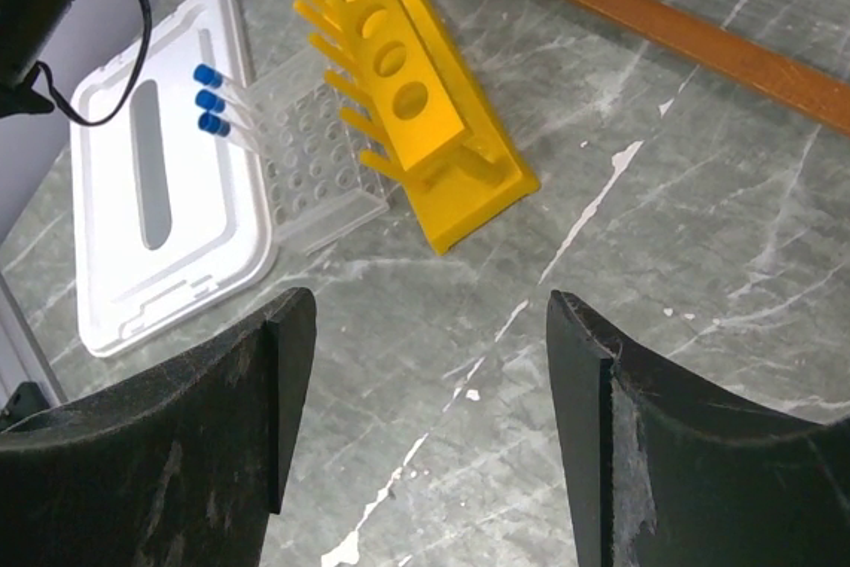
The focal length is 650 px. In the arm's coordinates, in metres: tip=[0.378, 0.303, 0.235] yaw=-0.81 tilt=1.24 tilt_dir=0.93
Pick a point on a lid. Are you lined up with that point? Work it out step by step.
Lid: pixel (173, 226)
Spot straight below the gripper: (638, 380)
Error right in the image ≈ -0.354 m
Error up in the image ≈ 0.134 m
Image right, in the arm's axes = (cos(yaw), sin(yaw)) = (cos(-0.81), sin(-0.81)) = (0.689, -0.724)
Image up, in the arm's axes = (-sin(yaw), cos(yaw)) = (0.724, 0.689)
Move = error right · image right + error up · image up = -0.354 · (0.689, -0.724) + 0.134 · (0.724, 0.689) = (-0.147, 0.349) m
New position = tip + move = (0.378, 0.303) + (-0.147, 0.349) = (0.231, 0.652) m
Distance to move = √((-0.147)² + 0.349²) = 0.379 m
Lined up (within 0.02 m)? 0.379 ≥ 0.02, so no
